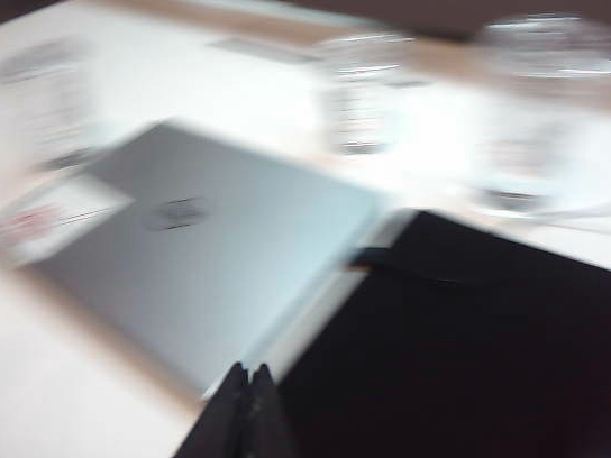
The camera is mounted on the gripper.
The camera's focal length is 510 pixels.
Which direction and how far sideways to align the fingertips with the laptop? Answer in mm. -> left by 62
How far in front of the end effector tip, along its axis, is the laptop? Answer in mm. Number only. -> 291
